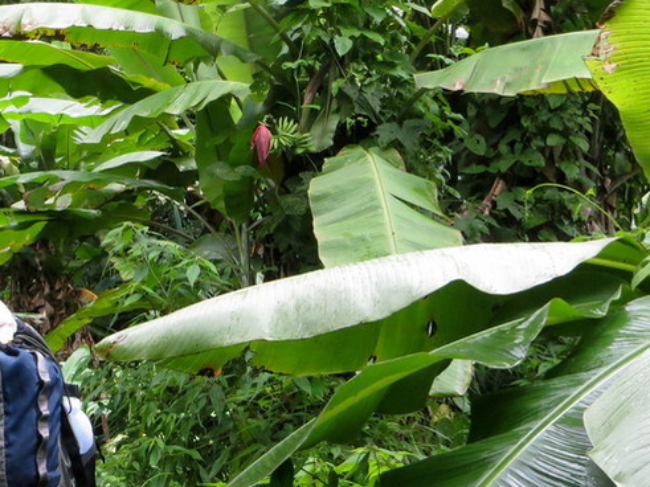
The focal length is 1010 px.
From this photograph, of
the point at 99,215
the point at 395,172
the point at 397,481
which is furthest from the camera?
the point at 99,215

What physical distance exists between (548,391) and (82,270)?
570 centimetres

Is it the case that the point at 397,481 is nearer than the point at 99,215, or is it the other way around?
the point at 397,481

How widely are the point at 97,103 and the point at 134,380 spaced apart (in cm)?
280

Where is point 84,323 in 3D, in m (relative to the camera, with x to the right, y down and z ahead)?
(-1.33, 0.44, 5.52)

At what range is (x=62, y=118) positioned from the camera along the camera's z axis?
631 cm

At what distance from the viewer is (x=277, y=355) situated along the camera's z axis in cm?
255

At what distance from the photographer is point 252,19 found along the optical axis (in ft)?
17.8

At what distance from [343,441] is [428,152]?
3.00 metres

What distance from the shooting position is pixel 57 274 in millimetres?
6997

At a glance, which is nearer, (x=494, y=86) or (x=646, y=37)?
(x=646, y=37)

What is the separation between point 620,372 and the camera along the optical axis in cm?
219

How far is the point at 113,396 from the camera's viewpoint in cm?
431

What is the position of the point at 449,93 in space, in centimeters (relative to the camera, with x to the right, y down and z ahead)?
(71, -86, 585)

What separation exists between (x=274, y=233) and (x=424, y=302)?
2.15 m

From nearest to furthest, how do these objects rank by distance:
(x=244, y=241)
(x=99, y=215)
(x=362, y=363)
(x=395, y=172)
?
(x=362, y=363) < (x=395, y=172) < (x=244, y=241) < (x=99, y=215)

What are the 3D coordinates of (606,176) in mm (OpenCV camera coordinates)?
(1623, -385, 5949)

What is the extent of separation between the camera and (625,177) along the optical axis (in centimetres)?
590

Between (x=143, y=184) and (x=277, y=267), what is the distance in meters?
1.28

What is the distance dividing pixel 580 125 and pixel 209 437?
269 cm

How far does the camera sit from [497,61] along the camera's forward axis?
464cm

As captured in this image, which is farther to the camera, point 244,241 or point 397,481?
point 244,241

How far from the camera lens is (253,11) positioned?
537 cm
